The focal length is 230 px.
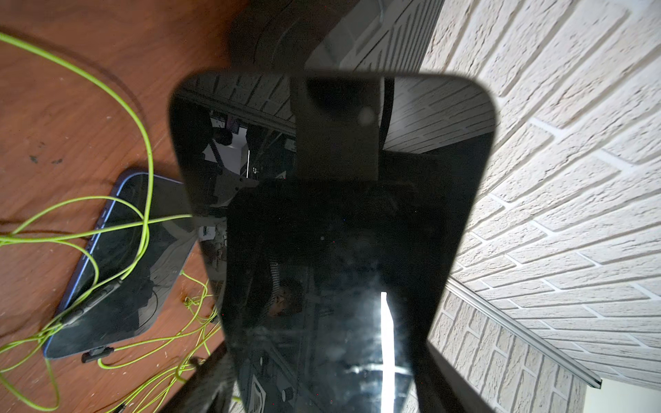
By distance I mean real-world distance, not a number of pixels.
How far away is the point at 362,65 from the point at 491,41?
272 millimetres

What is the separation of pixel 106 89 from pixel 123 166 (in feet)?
0.15

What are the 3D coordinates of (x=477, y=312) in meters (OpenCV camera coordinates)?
(0.511, 0.313, 0.776)

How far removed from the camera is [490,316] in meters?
0.77

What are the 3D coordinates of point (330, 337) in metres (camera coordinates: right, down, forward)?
(0.001, 0.034, 0.067)

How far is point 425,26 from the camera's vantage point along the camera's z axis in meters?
0.27

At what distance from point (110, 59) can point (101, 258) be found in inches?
4.66

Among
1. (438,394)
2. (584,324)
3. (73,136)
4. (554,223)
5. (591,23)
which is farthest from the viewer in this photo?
(584,324)

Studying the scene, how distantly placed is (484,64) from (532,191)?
0.24 meters

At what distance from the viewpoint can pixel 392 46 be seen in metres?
0.21

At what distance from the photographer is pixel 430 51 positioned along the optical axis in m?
0.37

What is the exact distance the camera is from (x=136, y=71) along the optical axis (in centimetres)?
12.9

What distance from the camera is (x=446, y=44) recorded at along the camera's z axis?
13.91 inches

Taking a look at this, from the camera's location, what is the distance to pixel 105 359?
21.9 centimetres

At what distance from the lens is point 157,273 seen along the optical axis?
205 millimetres

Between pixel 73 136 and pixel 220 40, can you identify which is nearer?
pixel 73 136

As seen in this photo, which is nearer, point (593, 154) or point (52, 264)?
point (52, 264)

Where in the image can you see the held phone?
(332,250)
